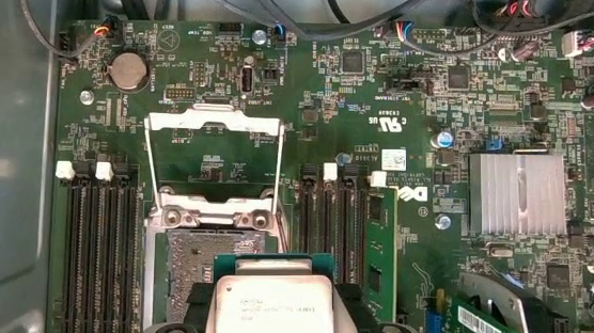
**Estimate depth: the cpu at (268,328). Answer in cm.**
15.4 cm.

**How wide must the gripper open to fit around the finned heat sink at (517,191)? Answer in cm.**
4.6 cm.

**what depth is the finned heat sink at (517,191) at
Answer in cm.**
21.5 cm.

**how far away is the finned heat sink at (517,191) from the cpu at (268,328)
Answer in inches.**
5.9 in.

